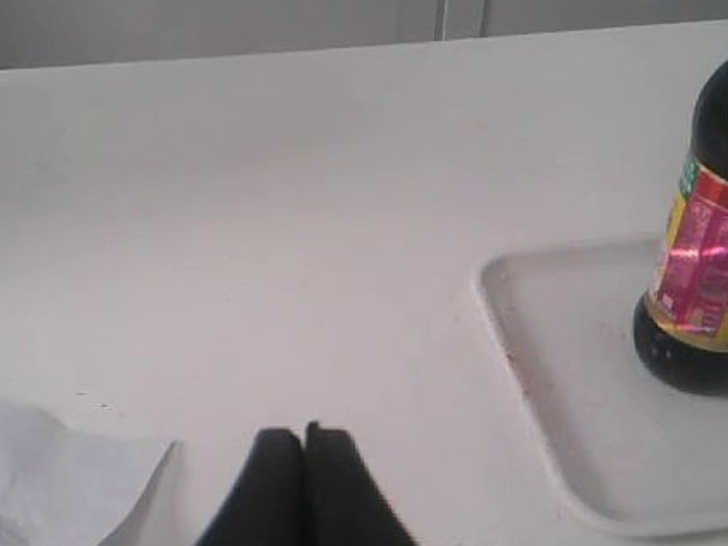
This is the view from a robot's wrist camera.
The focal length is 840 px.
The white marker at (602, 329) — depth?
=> No white marker in view, so I can't say.
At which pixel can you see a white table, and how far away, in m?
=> (261, 198), 0.585 m
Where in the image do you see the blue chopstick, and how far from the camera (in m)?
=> I don't see a blue chopstick.
